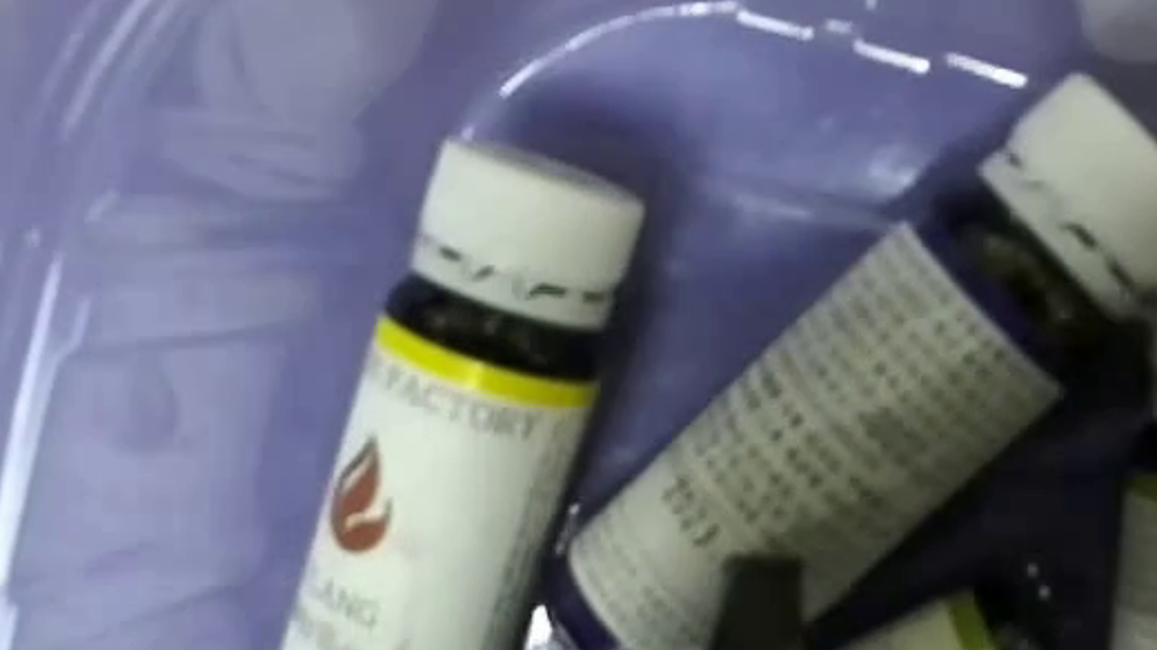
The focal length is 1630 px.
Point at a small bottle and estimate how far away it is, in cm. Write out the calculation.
Position in the image: (991, 297)
Edges: (797, 323), (950, 494)
Span in the image = sqrt((950 - 797)**2 + (494 - 323)**2) = 229 px
Actual span ~ 2.3 cm
Depth = focal length * actual span / span in the image = 1630 * 2.3 / 229 = 16.4 cm
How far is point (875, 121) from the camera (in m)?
0.177
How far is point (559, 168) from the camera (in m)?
0.167
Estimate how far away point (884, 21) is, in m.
0.175
